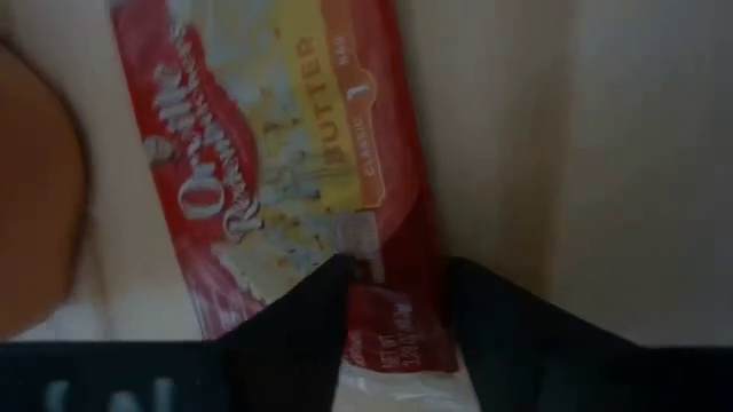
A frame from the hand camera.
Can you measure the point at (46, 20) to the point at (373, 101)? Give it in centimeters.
13.0 cm
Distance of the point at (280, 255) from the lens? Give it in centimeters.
11.1 cm
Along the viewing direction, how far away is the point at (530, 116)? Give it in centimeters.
7.7 cm
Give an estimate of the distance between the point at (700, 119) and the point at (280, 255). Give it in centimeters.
10.2 cm
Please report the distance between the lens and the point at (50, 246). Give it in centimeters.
15.3 cm
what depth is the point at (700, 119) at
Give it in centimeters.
6.7 cm
